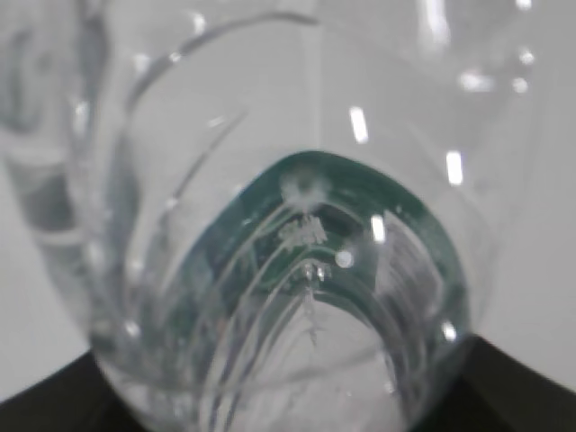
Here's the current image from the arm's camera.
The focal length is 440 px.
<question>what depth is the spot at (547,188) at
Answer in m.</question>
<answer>Looks like 0.244 metres.</answer>
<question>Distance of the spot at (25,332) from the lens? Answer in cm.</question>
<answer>The spot at (25,332) sits about 33.2 centimetres away.</answer>
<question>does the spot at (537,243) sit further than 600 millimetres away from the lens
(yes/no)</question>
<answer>No</answer>
